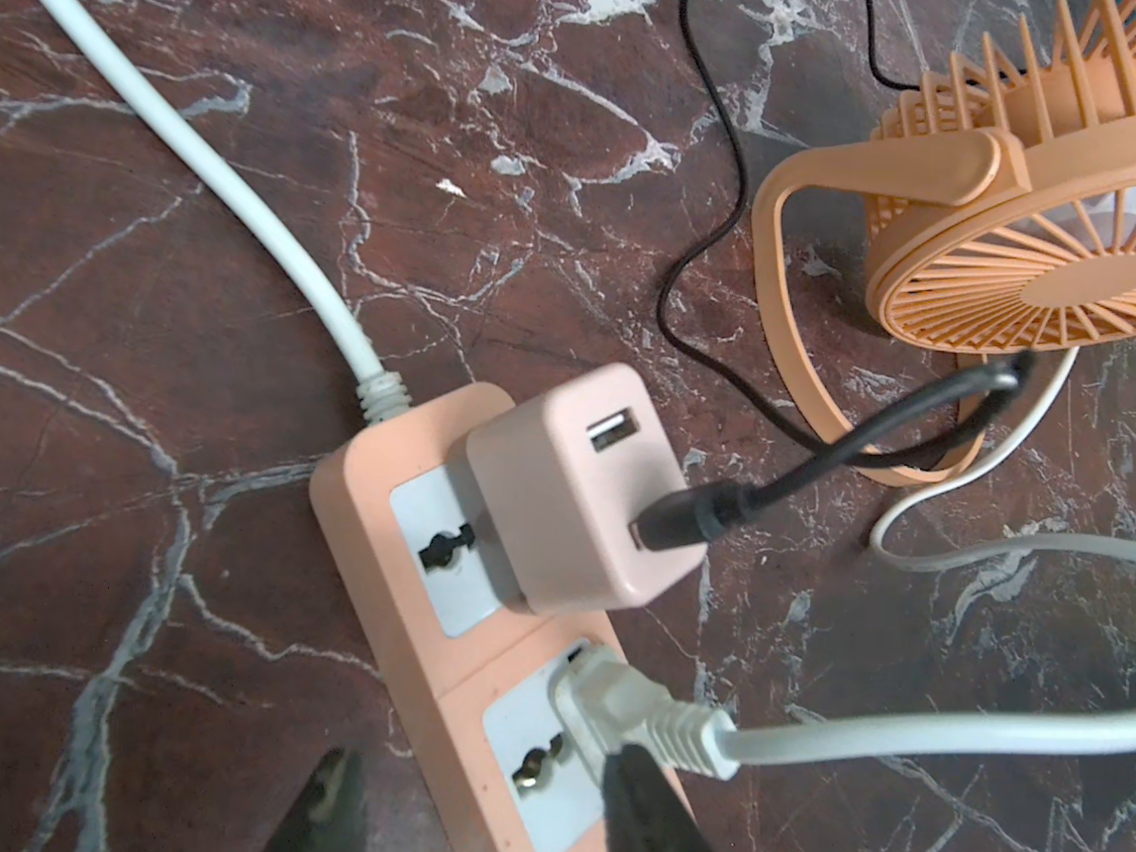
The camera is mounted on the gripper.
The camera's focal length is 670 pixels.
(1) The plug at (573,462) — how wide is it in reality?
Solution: 38mm wide.
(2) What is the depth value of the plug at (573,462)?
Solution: The depth is 118mm.
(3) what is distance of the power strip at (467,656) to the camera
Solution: 148mm from the camera.
